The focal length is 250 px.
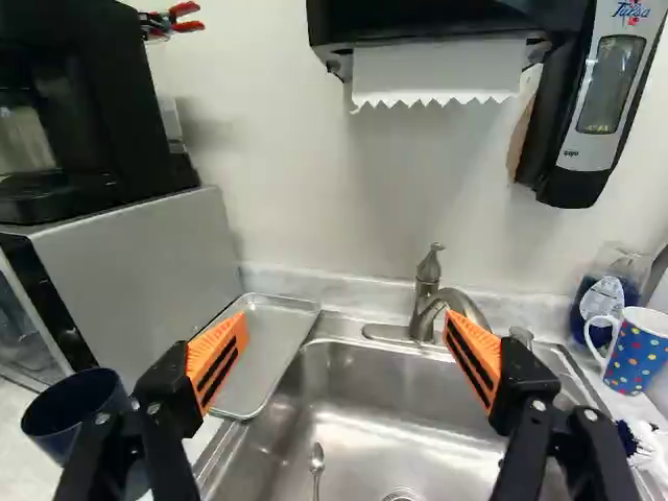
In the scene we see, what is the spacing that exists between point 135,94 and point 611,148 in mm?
748

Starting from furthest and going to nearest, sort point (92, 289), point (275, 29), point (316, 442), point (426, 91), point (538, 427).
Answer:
point (316, 442)
point (275, 29)
point (92, 289)
point (426, 91)
point (538, 427)

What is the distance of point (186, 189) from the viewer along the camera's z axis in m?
0.52

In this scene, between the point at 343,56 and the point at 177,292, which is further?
the point at 177,292

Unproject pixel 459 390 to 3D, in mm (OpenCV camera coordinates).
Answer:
(246, 277, 528)

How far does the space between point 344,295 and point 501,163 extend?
0.45 meters

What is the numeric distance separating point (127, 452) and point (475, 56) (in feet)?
1.44

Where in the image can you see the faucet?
(428, 293)

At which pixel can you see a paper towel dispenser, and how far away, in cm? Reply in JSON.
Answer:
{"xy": [439, 63], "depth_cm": 29.3}

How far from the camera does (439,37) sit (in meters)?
0.28

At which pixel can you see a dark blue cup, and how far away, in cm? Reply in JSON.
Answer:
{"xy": [75, 405], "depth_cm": 29.1}

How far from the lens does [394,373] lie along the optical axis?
55.8cm

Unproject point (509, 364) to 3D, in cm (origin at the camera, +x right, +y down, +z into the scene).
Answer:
(8.0, 5.0, 12.0)

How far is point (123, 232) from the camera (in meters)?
0.38

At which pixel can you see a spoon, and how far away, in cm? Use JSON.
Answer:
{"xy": [316, 460], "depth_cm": 52.6}

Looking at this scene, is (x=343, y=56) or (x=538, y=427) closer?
(x=538, y=427)

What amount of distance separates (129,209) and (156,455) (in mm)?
427

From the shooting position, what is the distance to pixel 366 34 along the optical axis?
0.926 feet

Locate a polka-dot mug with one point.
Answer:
(634, 350)

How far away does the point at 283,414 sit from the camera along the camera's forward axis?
488mm

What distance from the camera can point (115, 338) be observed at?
0.38m

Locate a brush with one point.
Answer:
(638, 443)

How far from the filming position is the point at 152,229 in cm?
42.5
